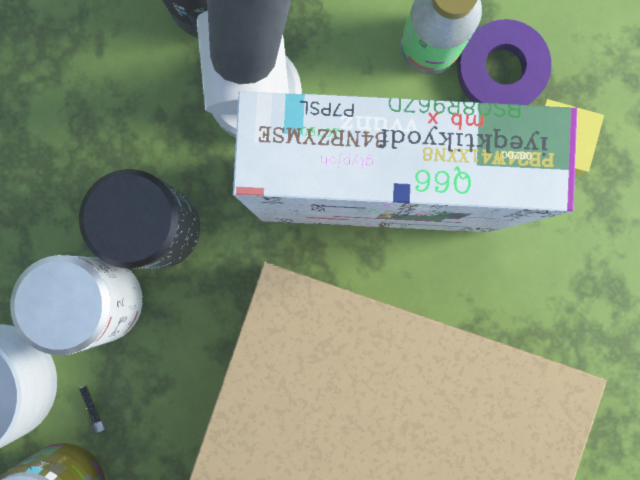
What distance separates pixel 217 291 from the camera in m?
0.740

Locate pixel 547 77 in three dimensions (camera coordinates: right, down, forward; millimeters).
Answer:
(176, -125, 727)

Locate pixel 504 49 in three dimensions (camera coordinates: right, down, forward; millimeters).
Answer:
(146, -151, 746)

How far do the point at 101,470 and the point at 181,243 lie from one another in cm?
19.9

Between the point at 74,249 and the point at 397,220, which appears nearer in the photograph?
the point at 397,220

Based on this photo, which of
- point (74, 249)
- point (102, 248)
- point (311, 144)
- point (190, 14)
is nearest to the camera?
point (311, 144)

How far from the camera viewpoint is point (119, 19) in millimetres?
748

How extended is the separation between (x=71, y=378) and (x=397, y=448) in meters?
0.266

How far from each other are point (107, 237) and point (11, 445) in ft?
0.734

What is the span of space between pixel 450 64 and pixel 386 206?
9.70 inches

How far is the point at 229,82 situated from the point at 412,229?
22.0 cm

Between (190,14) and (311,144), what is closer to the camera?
(311,144)

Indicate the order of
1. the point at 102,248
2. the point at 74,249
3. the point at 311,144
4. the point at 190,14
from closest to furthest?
the point at 311,144
the point at 102,248
the point at 190,14
the point at 74,249

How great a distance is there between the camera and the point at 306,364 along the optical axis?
0.649 m

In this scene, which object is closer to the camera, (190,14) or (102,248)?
(102,248)

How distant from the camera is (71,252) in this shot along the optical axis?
0.741 meters

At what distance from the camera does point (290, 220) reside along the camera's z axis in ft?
2.333

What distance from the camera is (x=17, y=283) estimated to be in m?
0.621

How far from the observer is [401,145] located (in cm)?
49.1

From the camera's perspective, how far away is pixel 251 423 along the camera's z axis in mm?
647

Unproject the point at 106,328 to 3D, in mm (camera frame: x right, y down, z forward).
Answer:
(-143, 59, 629)

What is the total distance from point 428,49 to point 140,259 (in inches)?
9.88

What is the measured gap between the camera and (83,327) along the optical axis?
617mm
